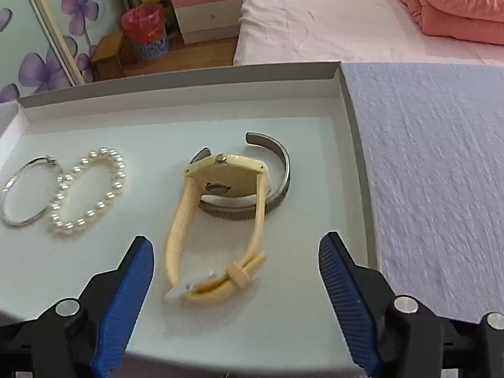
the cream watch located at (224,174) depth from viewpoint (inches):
7
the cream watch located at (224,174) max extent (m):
0.08
